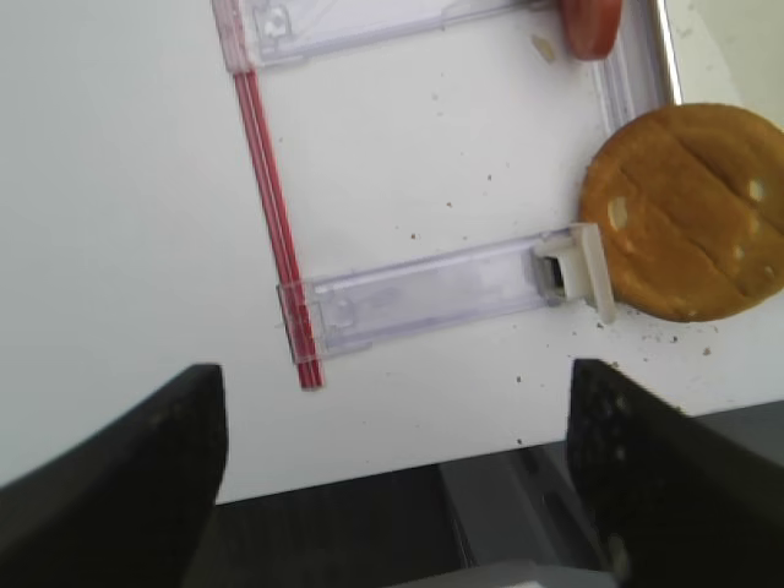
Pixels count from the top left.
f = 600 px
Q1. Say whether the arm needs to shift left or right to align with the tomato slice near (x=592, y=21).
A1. Right.

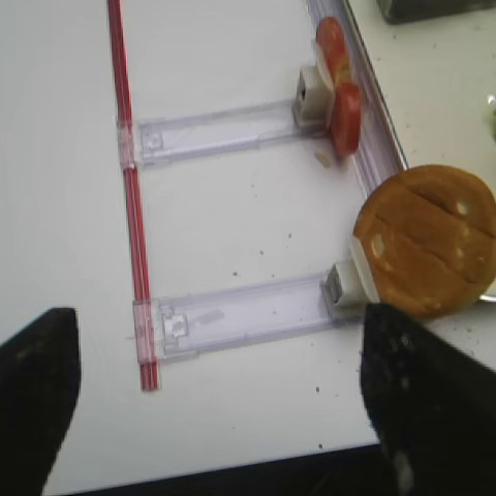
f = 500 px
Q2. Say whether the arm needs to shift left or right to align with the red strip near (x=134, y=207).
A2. Left.

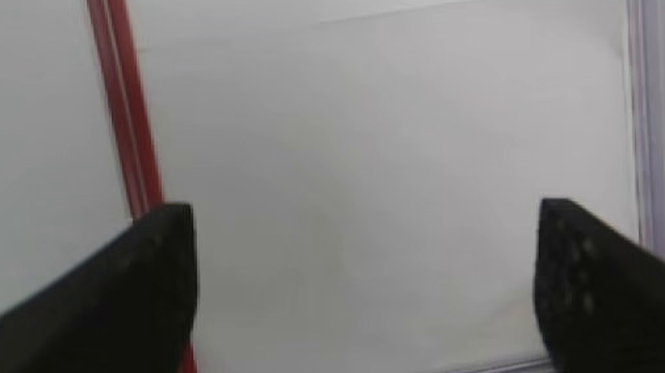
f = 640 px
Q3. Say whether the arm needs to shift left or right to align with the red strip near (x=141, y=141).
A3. Left.

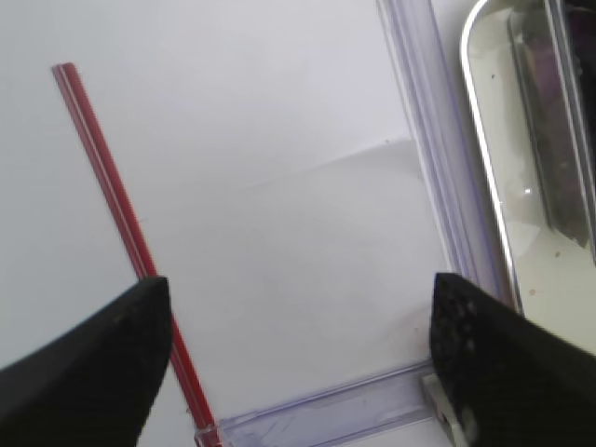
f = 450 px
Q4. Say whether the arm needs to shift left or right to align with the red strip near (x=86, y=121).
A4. Left.

